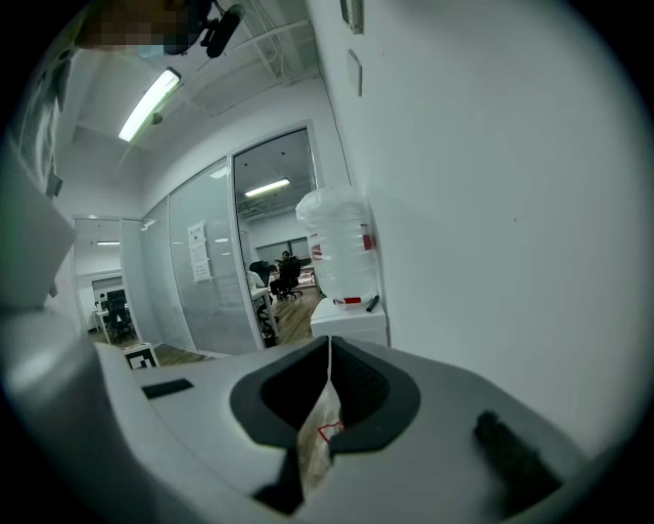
Estimate the camera's range to the point at [435, 175]. I need it in centimeters.
=> Around 11.9 cm.
the camera and the point at [230, 328] more than 300 cm apart? True or false?
=> false
Less than 300 cm from the camera: is that where the point at [196, 337] is? True or false?
=> true
